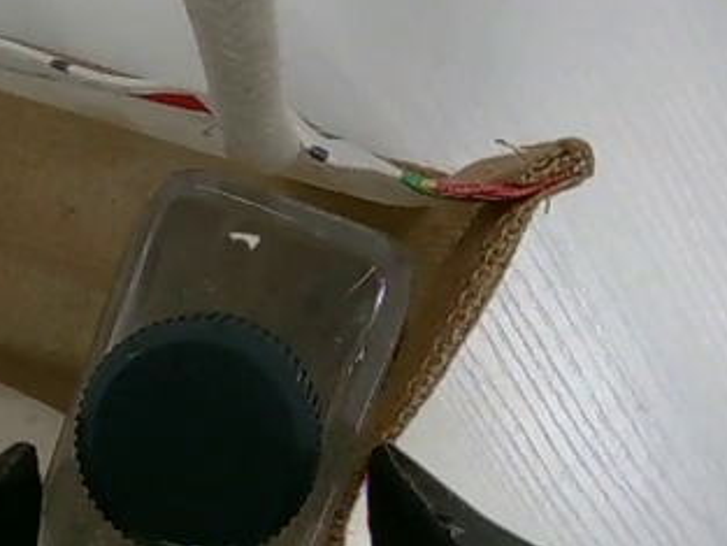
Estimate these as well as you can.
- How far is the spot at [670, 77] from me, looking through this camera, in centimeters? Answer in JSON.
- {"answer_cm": 31.8}
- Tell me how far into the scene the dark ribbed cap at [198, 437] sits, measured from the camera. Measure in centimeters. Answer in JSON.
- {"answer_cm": 12.9}
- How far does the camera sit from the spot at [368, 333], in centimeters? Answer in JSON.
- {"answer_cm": 15.3}
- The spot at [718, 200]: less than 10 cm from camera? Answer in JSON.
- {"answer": false}
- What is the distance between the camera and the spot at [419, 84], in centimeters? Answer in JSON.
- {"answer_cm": 31.1}
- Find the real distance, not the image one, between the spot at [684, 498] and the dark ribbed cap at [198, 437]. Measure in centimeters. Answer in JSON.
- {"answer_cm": 23.8}
